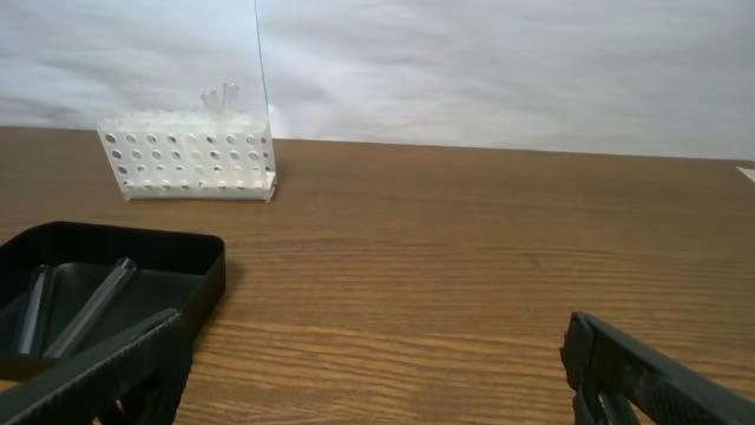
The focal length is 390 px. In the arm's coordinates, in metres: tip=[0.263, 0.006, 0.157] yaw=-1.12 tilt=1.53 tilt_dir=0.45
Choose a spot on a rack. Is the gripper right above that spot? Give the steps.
Rack: at (188, 158)
Spot straight below the gripper: below the picture
Error right in the picture ≈ -0.224 m
Error up in the picture ≈ 0.350 m
Picture right, in the arm's axes = (cos(yaw), sin(yaw)) = (cos(-1.12), sin(-1.12)) = (0.436, -0.900)
Picture up, in the arm's axes = (-sin(yaw), cos(yaw)) = (0.900, 0.436)
Move = error right * picture right + error up * picture up = -0.224 * (0.436, -0.900) + 0.350 * (0.900, 0.436) = (0.217, 0.354) m
Target = tip + move = (0.263, 0.006) + (0.217, 0.354) = (0.480, 0.360) m
Distance to move = sqrt(0.217^2 + 0.354^2) = 0.415 m
Lined up (within 0.02 m)? 0.415 >= 0.02, so no
